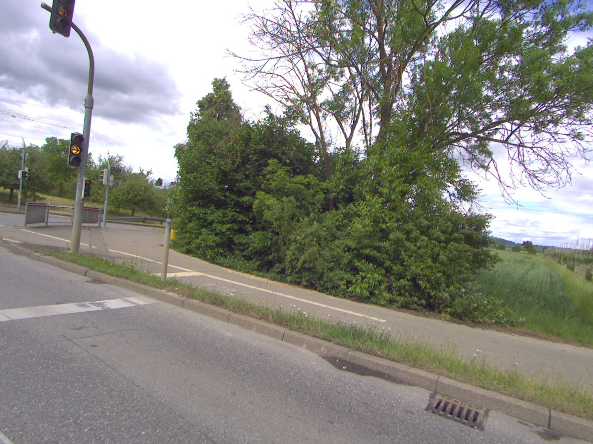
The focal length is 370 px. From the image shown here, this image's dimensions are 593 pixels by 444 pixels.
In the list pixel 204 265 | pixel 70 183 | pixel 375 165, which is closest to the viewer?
pixel 375 165

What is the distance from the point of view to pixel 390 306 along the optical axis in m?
9.86

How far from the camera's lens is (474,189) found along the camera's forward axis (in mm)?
11234

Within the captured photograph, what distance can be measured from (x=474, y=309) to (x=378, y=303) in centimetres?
259

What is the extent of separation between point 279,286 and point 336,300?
1705 mm

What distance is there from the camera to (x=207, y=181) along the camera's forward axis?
1333 cm

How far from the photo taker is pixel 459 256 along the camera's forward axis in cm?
999

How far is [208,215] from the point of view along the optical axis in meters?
13.9

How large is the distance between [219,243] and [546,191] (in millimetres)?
10972

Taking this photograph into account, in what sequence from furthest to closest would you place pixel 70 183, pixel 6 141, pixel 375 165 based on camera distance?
pixel 70 183 > pixel 6 141 > pixel 375 165

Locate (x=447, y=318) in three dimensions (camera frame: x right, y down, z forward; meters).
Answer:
(3.85, 2.39, 9.22)

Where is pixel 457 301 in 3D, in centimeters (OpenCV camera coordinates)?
(403, 192, 902)

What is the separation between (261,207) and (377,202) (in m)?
3.62

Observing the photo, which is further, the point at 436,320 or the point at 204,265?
the point at 204,265

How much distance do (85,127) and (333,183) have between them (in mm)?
7676

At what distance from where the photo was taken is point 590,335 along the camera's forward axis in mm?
9190

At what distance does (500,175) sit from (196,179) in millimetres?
11013

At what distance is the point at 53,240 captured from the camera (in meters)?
13.0

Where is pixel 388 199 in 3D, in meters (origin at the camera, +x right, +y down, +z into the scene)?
(2.78, -0.65, 11.05)

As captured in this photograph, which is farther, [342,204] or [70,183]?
[70,183]

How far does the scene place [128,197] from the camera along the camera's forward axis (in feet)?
151

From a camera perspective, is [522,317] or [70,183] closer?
[522,317]

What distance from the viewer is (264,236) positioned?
1180 centimetres
